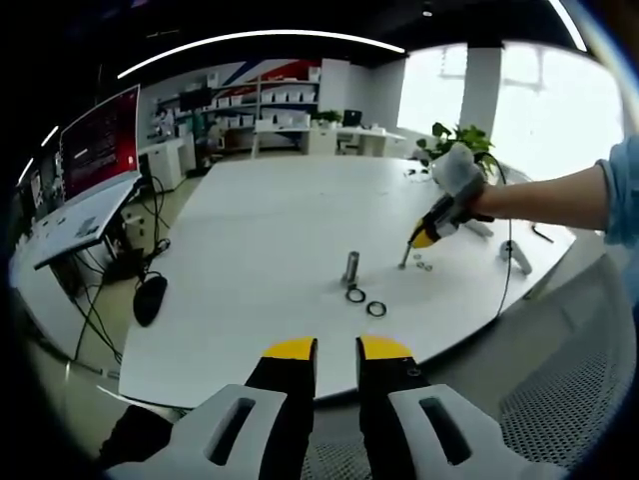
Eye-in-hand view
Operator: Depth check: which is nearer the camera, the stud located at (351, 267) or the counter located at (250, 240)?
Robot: The closer one is the stud.
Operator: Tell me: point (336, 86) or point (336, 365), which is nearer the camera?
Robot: Point (336, 365) is closest.
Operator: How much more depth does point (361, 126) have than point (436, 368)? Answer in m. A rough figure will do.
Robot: 3.44 m farther.
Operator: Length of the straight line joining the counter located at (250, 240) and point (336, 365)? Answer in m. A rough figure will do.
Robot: My estimate is 0.34 m.
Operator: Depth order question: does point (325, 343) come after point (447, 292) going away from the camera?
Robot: No.
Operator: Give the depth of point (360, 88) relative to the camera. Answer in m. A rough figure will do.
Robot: It's about 4.76 m away.
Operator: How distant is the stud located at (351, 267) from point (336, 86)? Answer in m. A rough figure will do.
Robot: Just about 6.05 m.
